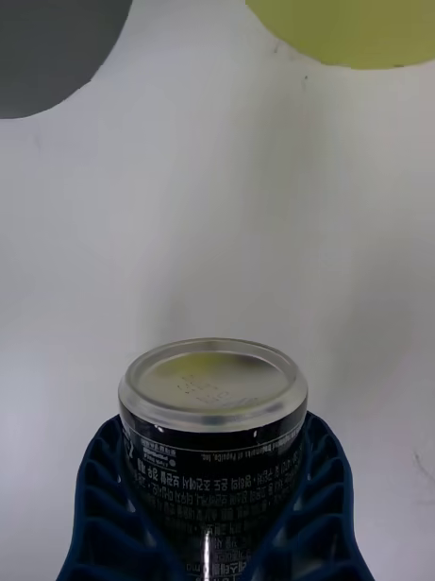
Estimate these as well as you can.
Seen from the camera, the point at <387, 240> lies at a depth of 17 cm.
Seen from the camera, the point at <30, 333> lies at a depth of 21 cm.
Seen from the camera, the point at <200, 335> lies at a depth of 19 cm.
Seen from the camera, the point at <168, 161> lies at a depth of 20 cm.
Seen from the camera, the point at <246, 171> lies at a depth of 19 cm.
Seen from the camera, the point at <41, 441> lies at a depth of 21 cm.
